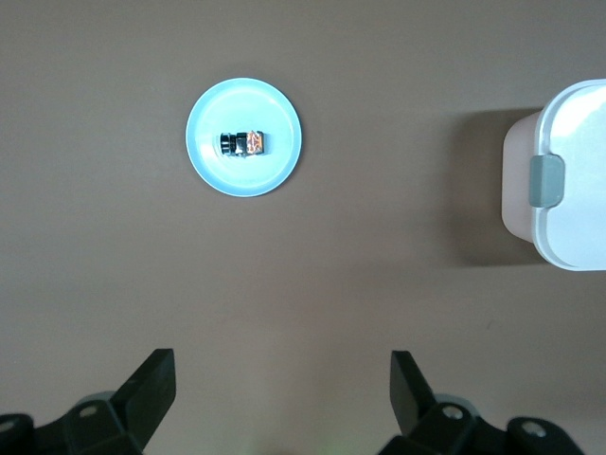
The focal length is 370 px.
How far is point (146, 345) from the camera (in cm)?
65.5
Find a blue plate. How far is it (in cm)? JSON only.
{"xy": [234, 106], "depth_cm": 59.2}
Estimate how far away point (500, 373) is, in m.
0.656
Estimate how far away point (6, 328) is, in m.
0.653
